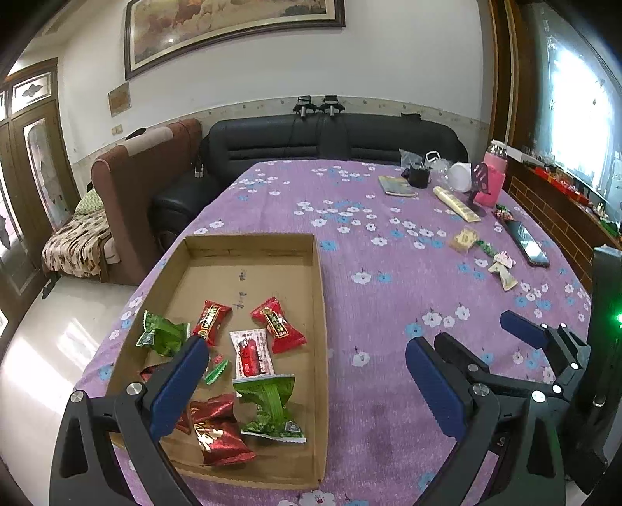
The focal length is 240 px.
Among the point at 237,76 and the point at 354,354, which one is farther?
the point at 237,76

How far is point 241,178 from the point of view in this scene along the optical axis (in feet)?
1.978

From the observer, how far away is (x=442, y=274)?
0.311m

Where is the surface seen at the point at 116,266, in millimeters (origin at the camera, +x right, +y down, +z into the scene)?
(-1233, -14, 1177)

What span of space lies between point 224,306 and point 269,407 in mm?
138

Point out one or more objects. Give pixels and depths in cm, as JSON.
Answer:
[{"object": "shallow cardboard tray", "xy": [318, 296], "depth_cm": 25.6}]

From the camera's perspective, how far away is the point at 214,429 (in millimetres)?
141

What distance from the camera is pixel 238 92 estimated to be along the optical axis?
1347mm

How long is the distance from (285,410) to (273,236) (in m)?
0.225

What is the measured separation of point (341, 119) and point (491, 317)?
146.0 centimetres

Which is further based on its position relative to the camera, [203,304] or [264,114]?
[264,114]

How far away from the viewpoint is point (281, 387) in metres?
0.175

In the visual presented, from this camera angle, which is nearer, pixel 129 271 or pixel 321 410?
pixel 321 410

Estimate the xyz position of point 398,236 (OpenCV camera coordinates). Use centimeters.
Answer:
(15.4, -5.5, 38.1)

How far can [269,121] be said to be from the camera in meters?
1.332

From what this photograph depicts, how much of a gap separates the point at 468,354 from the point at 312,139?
4.891 feet

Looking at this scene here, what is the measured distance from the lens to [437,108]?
4.145 feet

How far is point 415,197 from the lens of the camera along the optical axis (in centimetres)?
51.0
